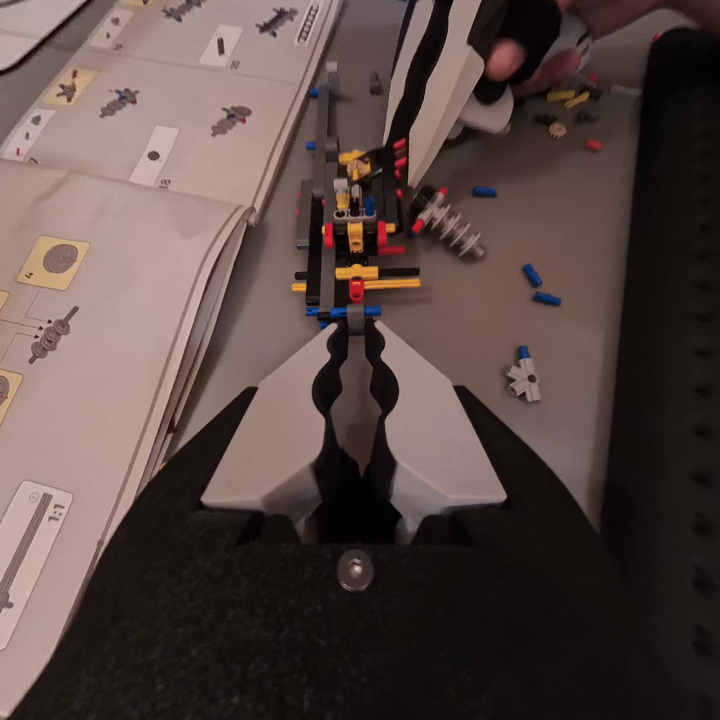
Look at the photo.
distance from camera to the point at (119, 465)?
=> 147 millimeters
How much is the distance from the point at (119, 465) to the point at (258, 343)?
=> 89 millimeters
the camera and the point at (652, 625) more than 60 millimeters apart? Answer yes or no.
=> yes
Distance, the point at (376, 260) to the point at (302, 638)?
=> 184 millimeters
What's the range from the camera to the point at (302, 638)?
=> 43 millimeters
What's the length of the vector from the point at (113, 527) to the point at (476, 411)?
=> 169 millimeters
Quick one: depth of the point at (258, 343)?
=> 175 millimeters
